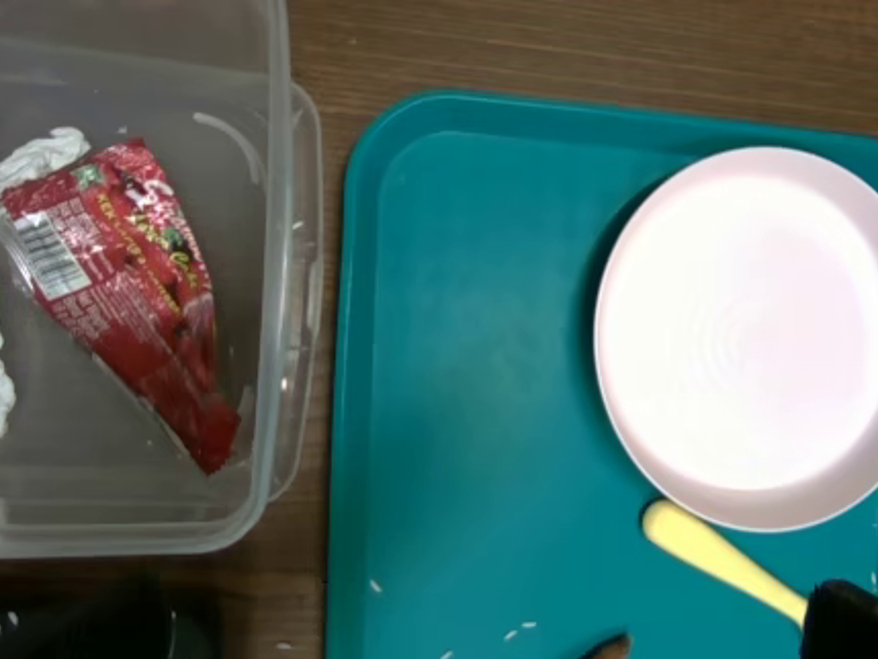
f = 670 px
Q1. Estimate the left/right move needed to align the gripper with the red wrapper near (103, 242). Answer in mm. Just the number. Use signs: + is right.
A1. -155

Q2. Estimate the left/right move needed to align the gripper with the yellow spoon. Answer in mm. Just the number. Positive means right.
A2. 91

Q3. Estimate the left/right move needed to align the gripper with the bowl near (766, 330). Answer in mm. Just the number. Positive means right.
A3. 143

Q4. Along the line the hand is pointing, how far ahead of the fingertips does the bowl lie, in mm? Just the number.
A4. 245

Q5. depth of the red wrapper
Answer in mm. Just the number.
A5. 266

Q6. In the wrist-mounted camera's picture, how far above or below the tool's aim does the red wrapper appear, in mm? Just the number. Use signs: + is up.
A6. 1

Q7. How much reach is still needed along the approach axis to get level with the yellow spoon, in mm? Just the number.
A7. 186

